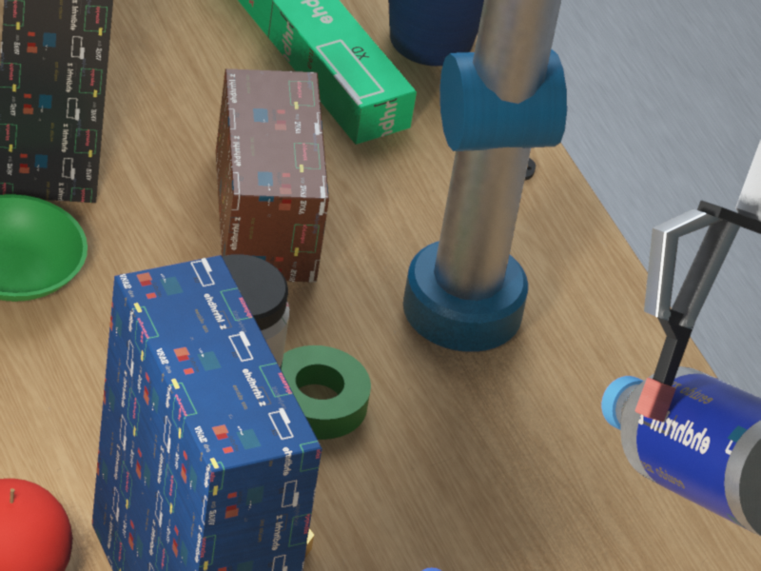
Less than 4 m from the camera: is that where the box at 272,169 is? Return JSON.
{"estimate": true}
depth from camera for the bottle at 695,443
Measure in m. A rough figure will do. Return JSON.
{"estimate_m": 1.7}
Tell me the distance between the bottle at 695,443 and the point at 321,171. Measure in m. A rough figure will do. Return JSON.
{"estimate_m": 0.6}
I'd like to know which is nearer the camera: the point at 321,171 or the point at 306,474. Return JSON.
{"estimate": "point at 306,474"}
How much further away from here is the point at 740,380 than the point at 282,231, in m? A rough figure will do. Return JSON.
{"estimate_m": 1.0}
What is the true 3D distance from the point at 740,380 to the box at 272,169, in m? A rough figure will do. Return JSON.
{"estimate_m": 1.1}
